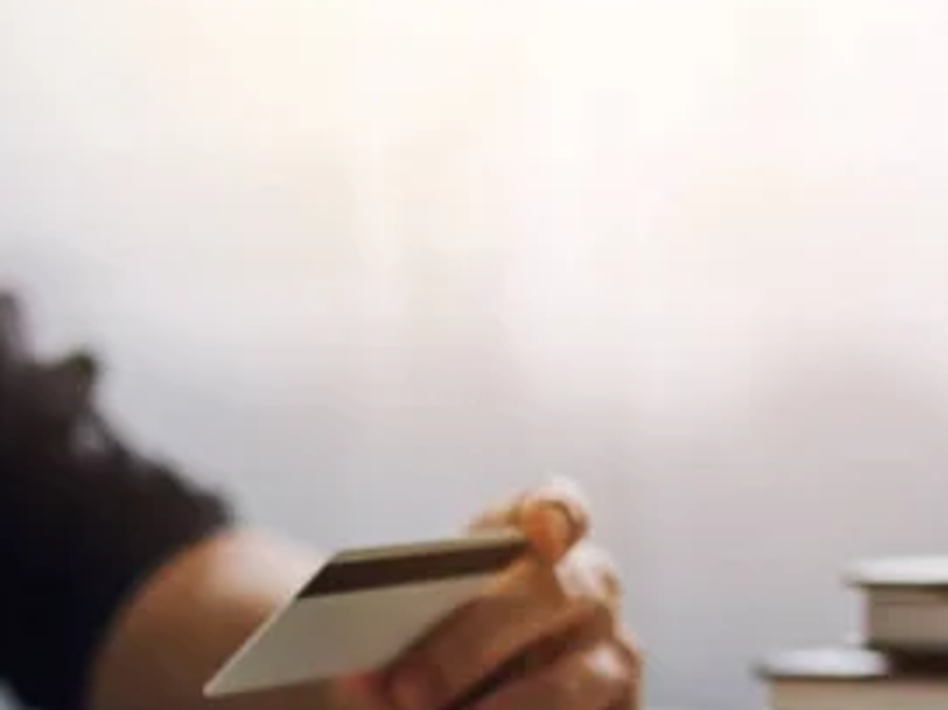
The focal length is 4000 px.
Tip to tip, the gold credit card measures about 8.1 centimeters.
